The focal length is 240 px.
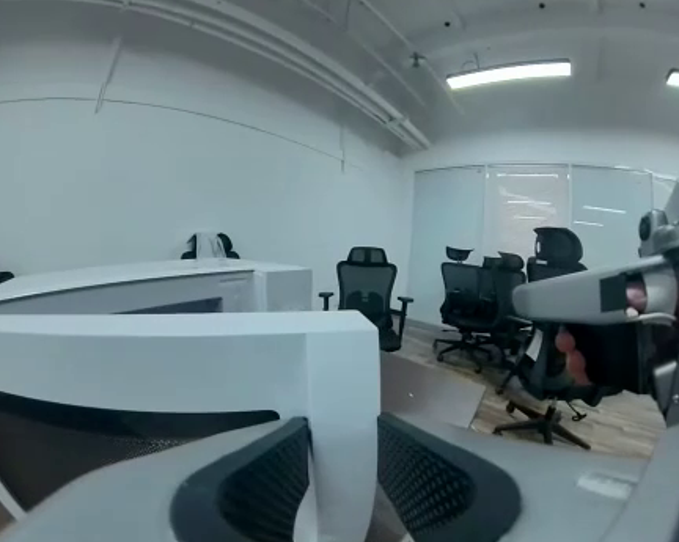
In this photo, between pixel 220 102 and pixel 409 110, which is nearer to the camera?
pixel 220 102

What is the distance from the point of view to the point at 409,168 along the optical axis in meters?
3.60

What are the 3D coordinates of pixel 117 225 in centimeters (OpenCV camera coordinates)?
(-149.1, -36.1, 125.7)

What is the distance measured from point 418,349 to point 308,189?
6.816 ft

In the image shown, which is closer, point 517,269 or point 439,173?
point 517,269

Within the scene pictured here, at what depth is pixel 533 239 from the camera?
246.9 centimetres

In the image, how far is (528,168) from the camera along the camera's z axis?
97.18 inches

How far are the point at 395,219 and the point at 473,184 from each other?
124.8 centimetres

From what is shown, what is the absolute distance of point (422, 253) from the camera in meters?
3.52

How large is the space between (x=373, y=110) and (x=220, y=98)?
1598mm

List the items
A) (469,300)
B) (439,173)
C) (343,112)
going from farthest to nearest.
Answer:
(439,173) > (343,112) > (469,300)

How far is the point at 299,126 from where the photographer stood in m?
2.29

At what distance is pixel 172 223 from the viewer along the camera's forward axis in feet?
5.04

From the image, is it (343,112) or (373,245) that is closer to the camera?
(343,112)

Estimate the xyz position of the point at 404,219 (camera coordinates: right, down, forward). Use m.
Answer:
(1.018, -0.825, 3.683)

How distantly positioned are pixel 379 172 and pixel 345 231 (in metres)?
1.15

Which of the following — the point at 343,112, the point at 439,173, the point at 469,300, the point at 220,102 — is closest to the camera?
the point at 220,102

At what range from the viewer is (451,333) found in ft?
9.78

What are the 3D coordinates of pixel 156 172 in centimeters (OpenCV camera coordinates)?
(-129.4, -75.3, 141.8)

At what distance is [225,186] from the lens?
5.962ft

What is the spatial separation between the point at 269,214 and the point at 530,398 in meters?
2.72

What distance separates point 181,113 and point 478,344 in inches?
136.68

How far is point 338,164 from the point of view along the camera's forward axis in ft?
8.97
